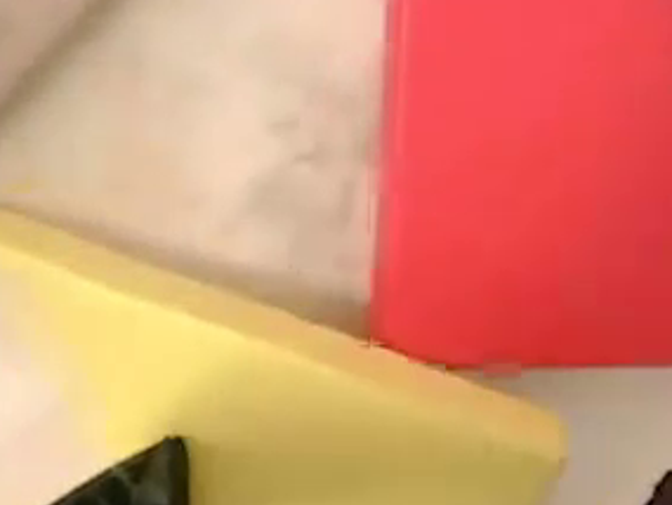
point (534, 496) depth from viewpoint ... 4.7 in
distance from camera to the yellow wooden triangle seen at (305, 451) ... 4.8 in
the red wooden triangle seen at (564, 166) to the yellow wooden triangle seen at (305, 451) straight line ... 1.7 in
